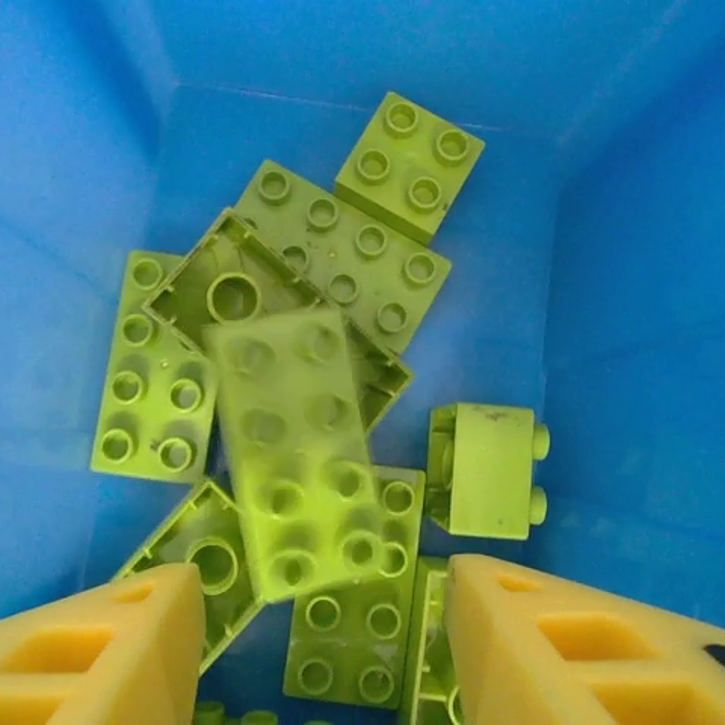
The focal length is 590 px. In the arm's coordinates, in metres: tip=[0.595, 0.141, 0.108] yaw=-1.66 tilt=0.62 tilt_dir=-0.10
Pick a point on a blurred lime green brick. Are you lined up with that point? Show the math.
Blurred lime green brick: at (293, 453)
Spot straight below the gripper: (323, 558)
Gap right in the image ~ -0.006 m
Gap up in the image ~ 0.022 m
Image right, in the arm's axes = (cos(yaw), sin(yaw)) = (cos(-1.66), sin(-1.66)) = (-0.089, -0.996)
Image up, in the arm's axes = (-sin(yaw), cos(yaw)) = (0.996, -0.089)
Move = gap right * image right + gap up * image up = -0.006 * (-0.089, -0.996) + 0.022 * (0.996, -0.089) = (0.022, 0.004) m
New position = tip + move = (0.595, 0.141) + (0.022, 0.004) = (0.617, 0.145) m
Distance to move = sqrt(0.022**2 + 0.004**2) = 0.022 m
Lined up (within 0.02 m)? 0.022 >= 0.02, so no
